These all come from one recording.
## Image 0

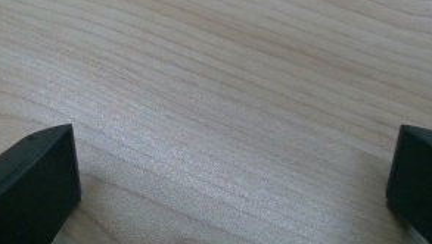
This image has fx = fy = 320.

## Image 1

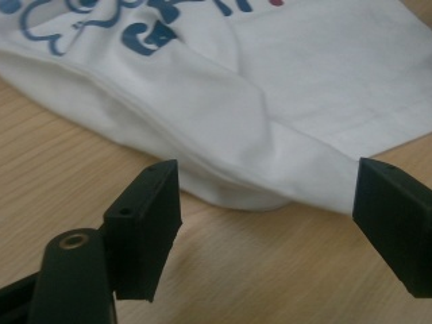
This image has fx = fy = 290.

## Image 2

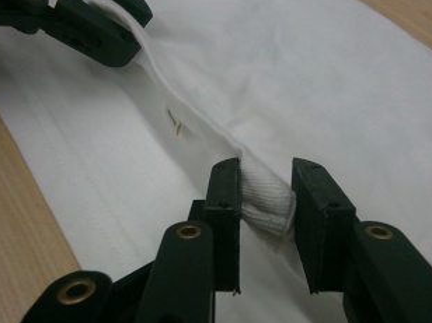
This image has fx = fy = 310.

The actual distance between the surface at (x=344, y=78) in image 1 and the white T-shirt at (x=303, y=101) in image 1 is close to 35 millimeters.
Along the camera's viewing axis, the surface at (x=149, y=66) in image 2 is 167 millimeters out.
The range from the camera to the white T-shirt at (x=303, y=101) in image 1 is 168 millimeters.
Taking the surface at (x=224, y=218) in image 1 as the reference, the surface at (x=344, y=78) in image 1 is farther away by 41 millimeters.
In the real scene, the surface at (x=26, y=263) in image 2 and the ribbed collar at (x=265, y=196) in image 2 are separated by 101 millimeters, point to point.
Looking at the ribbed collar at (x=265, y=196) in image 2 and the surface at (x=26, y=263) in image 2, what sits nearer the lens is the ribbed collar at (x=265, y=196) in image 2.
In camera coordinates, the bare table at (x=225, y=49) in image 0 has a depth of 120 millimeters.
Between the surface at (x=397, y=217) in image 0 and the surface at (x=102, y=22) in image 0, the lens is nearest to the surface at (x=397, y=217) in image 0.
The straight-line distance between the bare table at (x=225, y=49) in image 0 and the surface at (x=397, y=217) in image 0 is 78 millimeters.
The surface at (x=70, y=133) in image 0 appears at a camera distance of 76 millimeters.
